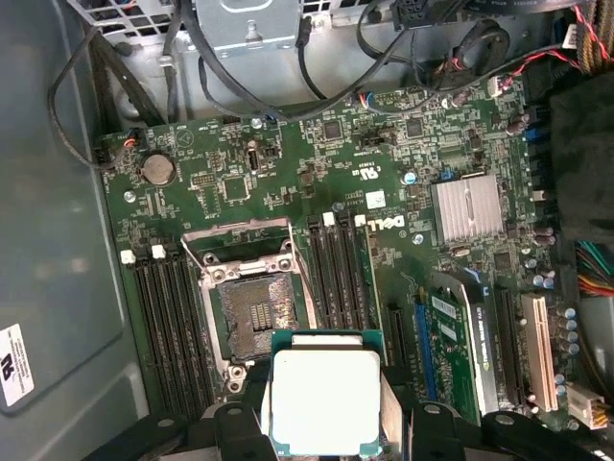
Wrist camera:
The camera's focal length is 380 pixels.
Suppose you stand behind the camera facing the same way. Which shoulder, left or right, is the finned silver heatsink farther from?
left
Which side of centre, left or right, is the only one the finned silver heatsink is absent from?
left
